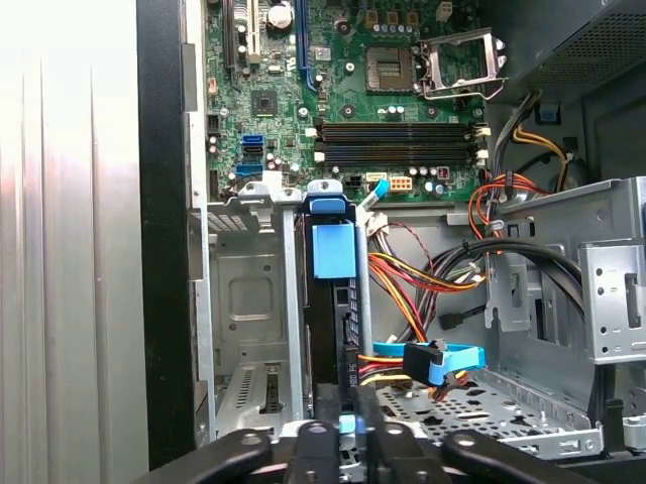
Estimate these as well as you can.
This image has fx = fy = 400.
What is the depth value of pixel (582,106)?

About 15.0in

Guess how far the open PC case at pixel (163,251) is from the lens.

About 6.7in

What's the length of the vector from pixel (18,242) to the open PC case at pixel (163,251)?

About 9.4in

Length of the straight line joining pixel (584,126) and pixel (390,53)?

About 8.0in

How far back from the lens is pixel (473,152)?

About 13.4in

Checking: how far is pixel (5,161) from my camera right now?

About 12.8in

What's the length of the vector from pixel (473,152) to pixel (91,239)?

About 13.1in

